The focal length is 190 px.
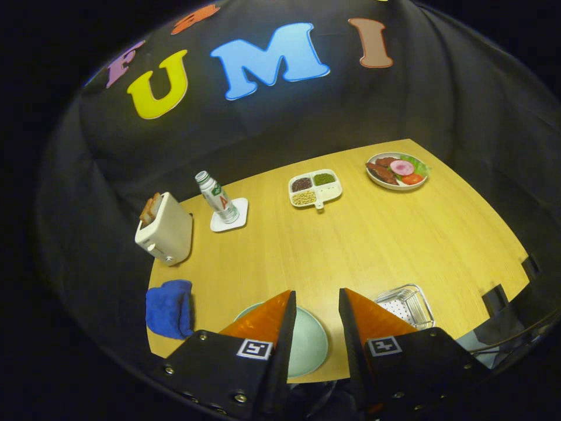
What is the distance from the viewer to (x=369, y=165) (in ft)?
1.894

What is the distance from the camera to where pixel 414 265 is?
0.310m

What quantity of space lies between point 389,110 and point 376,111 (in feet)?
0.192

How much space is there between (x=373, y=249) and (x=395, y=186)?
239mm

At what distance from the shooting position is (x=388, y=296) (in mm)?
283

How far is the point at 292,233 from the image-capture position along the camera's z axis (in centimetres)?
49.9

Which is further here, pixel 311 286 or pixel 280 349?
pixel 311 286

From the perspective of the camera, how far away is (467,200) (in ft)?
1.183

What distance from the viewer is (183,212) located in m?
0.621

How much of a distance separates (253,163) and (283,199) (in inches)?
9.30

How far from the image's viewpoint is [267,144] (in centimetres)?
67.0

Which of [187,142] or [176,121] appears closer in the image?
[176,121]

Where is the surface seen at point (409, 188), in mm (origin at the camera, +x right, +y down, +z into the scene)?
(366, -78, 459)

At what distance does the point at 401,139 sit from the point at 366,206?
46.9cm

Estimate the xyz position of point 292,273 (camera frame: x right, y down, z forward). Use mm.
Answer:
(23, 160, 405)

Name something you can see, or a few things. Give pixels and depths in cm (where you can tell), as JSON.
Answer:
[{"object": "wooden table", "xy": [383, 245], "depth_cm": 37.7}, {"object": "white coaster", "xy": [241, 220], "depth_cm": 59.1}, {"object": "wire cutlery holder", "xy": [406, 304]}, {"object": "pale green plate", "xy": [310, 345], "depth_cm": 26.2}]

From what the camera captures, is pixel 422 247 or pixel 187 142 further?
pixel 187 142

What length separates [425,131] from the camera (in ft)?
1.940
